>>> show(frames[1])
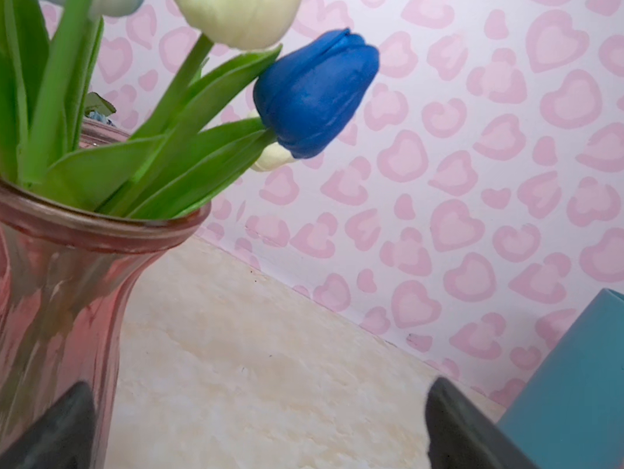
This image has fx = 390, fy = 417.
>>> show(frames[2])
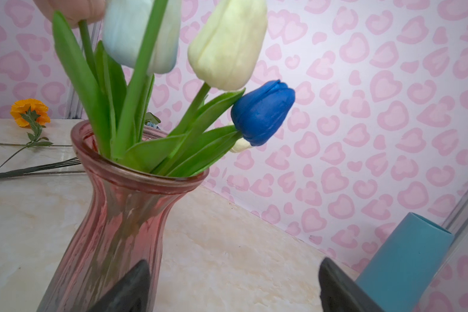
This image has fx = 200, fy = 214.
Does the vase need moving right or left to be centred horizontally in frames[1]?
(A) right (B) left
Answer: (B)
